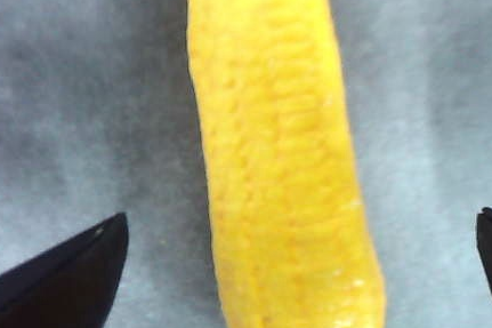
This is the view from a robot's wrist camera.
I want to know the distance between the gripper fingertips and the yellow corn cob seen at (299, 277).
I'd put it at 13mm.
